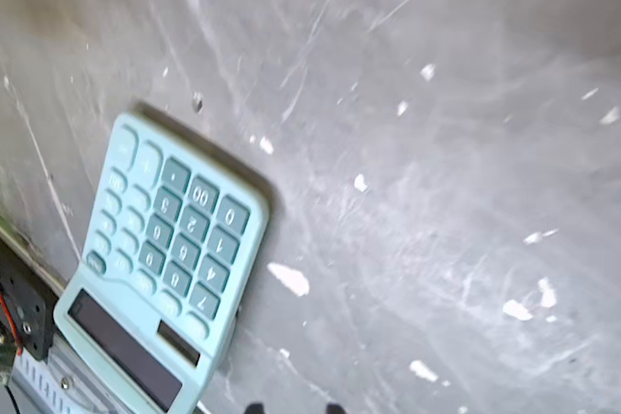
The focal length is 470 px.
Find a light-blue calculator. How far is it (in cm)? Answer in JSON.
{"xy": [147, 305], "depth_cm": 28.6}
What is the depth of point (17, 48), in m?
0.364
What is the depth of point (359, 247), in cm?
22.7
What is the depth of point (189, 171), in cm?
26.2
